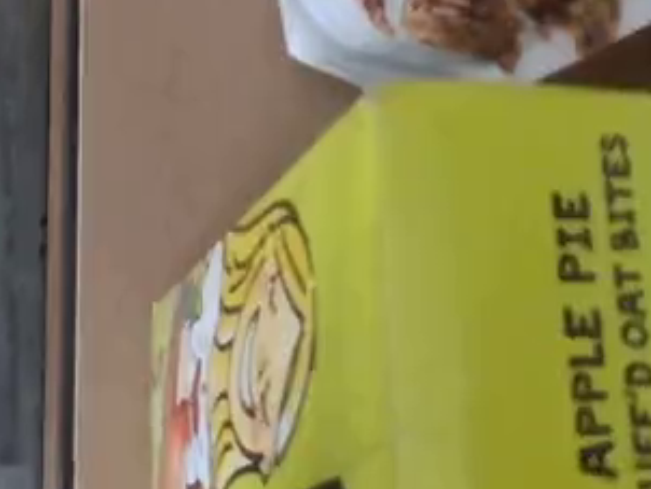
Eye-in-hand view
- What's the camera depth reading for point (309, 278)?
A) 453mm
B) 153mm
C) 89mm
D) 263mm
- B
- What depth does the camera see the green box at (533, 388) at?
A) 129mm
B) 243mm
- A
- i need the depth for point (233, 52)
A) 293mm
B) 427mm
- A
- Which lies at a shorter distance from the camera: point (451, 192) or the tan board at (169, 65)?
A) the tan board at (169, 65)
B) point (451, 192)
- B
- Please tell me whether point (350, 375) or point (218, 421) is farther from the camera.
A) point (350, 375)
B) point (218, 421)
- B
- Find the depth of point (593, 281).
A) 284mm
B) 133mm
C) 608mm
- B
- Distance of point (628, 87) from the lens?
A) 74mm
B) 675mm
C) 323mm
D) 154mm
- C
- How far is point (593, 281) away from the tan board at (169, 65)?
A) 98mm
B) 308mm
C) 174mm
- C
